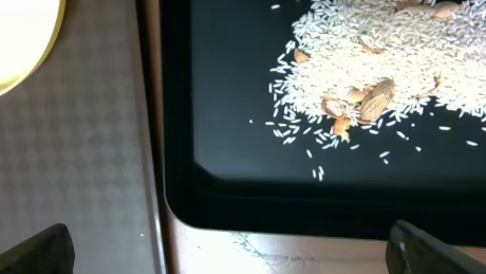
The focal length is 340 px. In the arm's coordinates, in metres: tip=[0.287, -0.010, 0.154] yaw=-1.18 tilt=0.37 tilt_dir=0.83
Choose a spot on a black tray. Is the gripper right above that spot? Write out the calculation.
Black tray: pixel (475, 194)
Going straight down, the gripper lands at: (259, 153)
Gap right in the picture: about 0.149 m
Gap up in the picture: about -0.025 m
Picture right, in the arm's axes = (cos(yaw), sin(yaw)) = (cos(-1.18), sin(-1.18)) = (0.381, -0.925)
Picture up, in the arm's axes = (-sin(yaw), cos(yaw)) = (0.925, 0.381)
Move = gap right * picture right + gap up * picture up = 0.149 * (0.381, -0.925) + (-0.025) * (0.925, 0.381) = (0.034, -0.147) m
Target = tip + move = (0.287, -0.010) + (0.034, -0.147) = (0.321, -0.157) m
Distance to move = sqrt(0.034^2 + (-0.147)^2) = 0.151 m
Lined up (within 0.02 m)? 0.151 >= 0.02, so no
